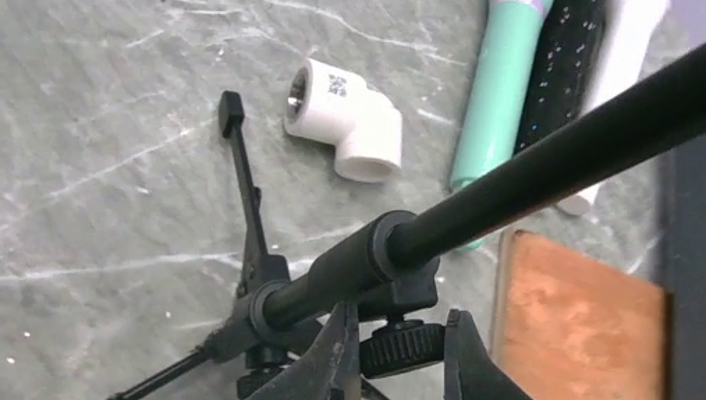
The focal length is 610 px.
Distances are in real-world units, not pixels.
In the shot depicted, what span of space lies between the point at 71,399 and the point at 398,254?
0.17 m

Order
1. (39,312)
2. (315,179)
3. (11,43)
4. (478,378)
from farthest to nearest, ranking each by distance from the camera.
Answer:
(315,179) → (11,43) → (39,312) → (478,378)

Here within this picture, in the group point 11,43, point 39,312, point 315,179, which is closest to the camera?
point 39,312

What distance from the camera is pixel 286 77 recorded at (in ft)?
1.08

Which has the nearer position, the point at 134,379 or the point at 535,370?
the point at 134,379

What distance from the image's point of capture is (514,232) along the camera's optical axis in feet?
1.16

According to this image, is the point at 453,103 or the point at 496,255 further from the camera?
the point at 453,103

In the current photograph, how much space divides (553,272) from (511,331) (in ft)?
0.17

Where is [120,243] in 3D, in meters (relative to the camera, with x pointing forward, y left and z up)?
(0.265, 0.096, -0.019)

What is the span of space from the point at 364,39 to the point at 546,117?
0.12m

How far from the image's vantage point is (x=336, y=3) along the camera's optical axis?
0.36 m

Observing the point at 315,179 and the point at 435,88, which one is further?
the point at 435,88

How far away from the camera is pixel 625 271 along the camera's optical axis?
0.40 metres

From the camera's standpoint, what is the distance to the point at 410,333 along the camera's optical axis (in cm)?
12.3

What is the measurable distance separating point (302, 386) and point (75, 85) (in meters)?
0.23

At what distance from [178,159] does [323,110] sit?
6.9 cm

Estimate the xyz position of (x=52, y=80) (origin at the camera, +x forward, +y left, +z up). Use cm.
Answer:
(27.6, 12.5, 5.0)

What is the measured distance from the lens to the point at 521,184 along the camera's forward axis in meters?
0.10

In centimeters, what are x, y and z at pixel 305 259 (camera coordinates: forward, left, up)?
(29.9, 2.2, -2.9)

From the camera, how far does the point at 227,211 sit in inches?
11.43

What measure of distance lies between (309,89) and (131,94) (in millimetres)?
79

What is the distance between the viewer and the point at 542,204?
101 mm

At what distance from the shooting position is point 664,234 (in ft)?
1.43
